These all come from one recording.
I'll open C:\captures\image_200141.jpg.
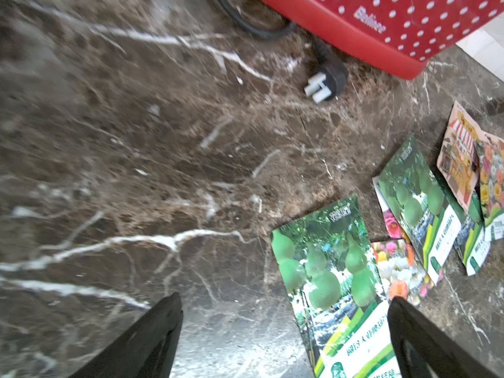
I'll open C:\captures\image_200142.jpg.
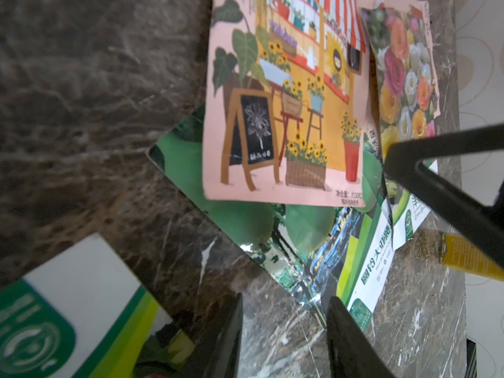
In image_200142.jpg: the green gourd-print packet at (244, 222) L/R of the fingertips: left
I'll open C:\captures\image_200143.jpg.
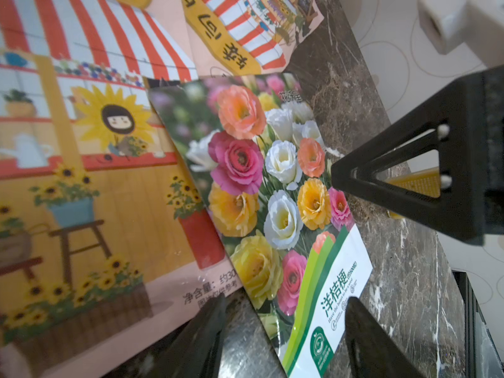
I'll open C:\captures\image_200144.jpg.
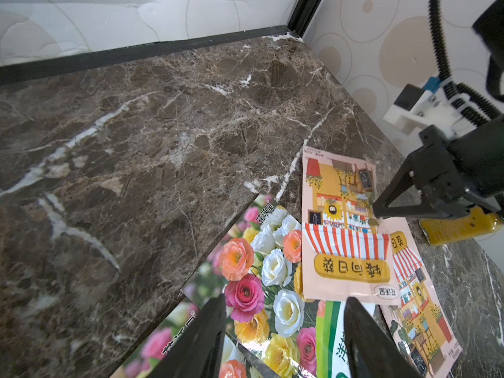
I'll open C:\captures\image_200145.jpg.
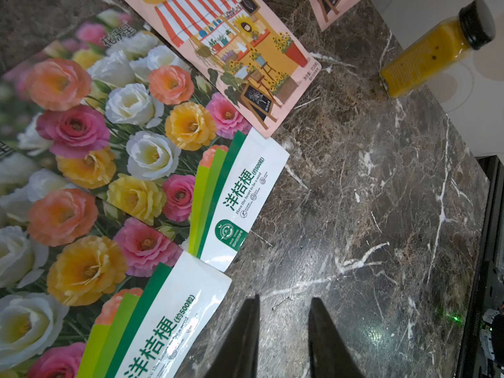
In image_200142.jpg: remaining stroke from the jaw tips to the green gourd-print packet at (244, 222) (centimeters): 2.0
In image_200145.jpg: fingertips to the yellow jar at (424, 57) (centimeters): 29.2
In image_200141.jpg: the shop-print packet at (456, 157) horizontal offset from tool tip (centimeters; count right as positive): +30.0
